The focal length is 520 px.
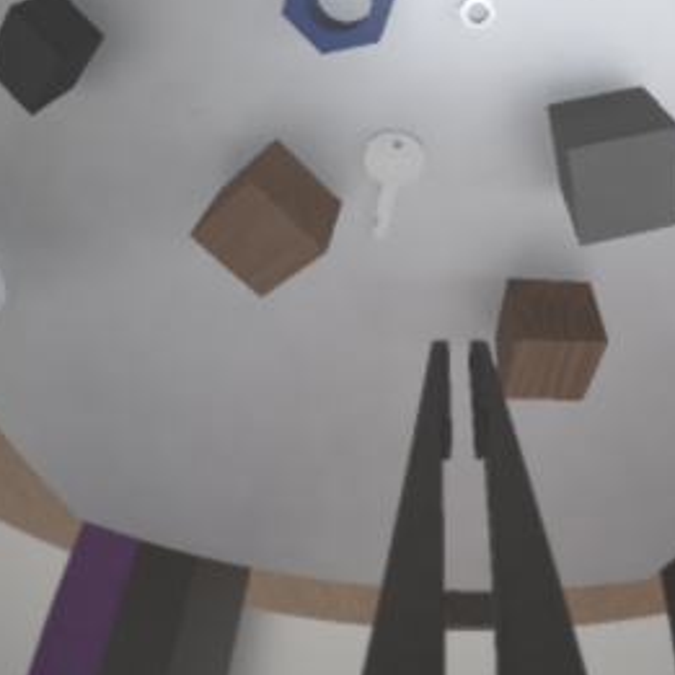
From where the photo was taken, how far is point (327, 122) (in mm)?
212

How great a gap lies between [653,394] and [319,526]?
364 millimetres

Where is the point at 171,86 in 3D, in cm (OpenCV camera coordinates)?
(-8.0, -11.0, 21.1)

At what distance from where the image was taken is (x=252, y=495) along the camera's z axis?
509 millimetres

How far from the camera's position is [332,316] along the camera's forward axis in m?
0.299

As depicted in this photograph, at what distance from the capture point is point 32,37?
16.6 cm

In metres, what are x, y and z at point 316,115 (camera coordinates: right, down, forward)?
(-0.011, -0.095, 0.210)

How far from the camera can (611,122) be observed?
15.9 cm

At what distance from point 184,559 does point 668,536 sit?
3.631 ft

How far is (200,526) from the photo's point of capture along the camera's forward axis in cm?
62.1

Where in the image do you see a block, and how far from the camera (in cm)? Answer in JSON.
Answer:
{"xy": [619, 164], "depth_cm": 15.7}

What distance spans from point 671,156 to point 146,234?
265 millimetres

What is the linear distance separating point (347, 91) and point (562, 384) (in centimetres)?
17.5

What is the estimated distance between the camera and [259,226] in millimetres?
209

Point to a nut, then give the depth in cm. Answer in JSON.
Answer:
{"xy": [482, 21], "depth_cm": 16.1}

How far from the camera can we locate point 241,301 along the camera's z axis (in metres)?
0.304

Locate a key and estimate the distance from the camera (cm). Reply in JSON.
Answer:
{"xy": [391, 169], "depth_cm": 21.9}
